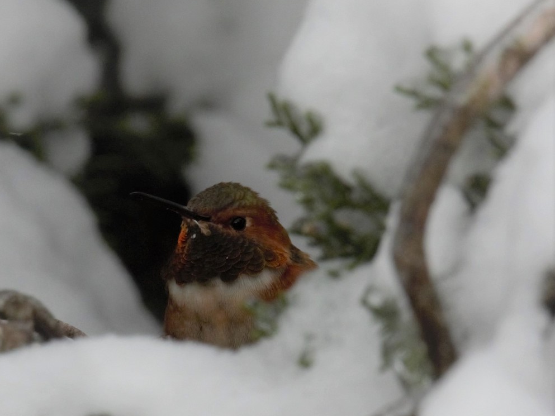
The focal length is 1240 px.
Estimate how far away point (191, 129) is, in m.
0.24
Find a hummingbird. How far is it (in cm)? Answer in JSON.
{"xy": [226, 264], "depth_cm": 24.5}
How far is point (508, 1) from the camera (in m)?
0.15
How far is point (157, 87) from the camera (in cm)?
24.2
